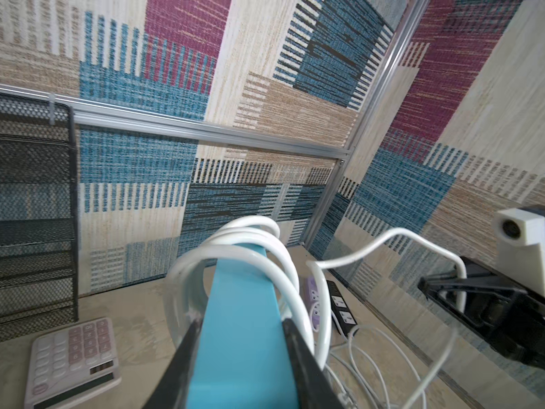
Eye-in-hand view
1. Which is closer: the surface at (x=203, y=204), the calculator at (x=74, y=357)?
the calculator at (x=74, y=357)
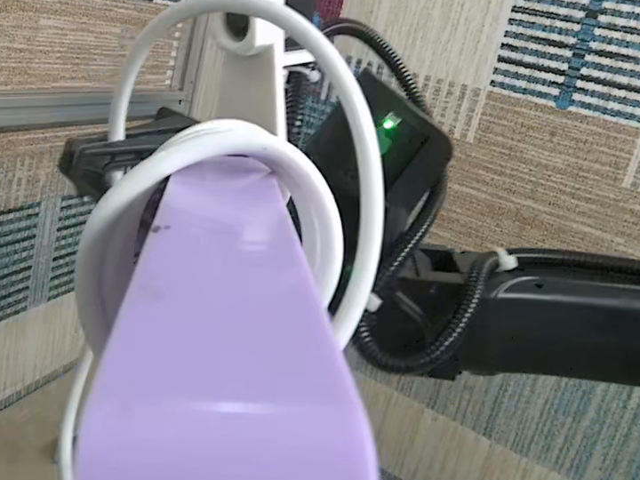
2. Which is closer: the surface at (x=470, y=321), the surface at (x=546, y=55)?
the surface at (x=470, y=321)
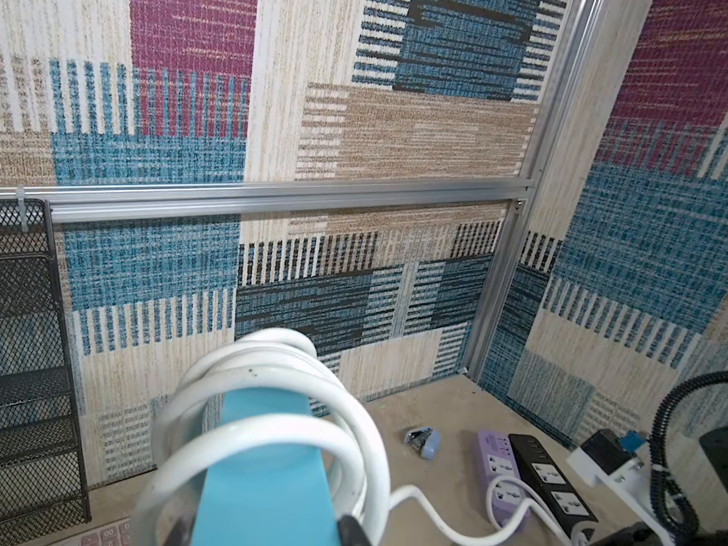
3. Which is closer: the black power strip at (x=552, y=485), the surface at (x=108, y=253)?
the surface at (x=108, y=253)
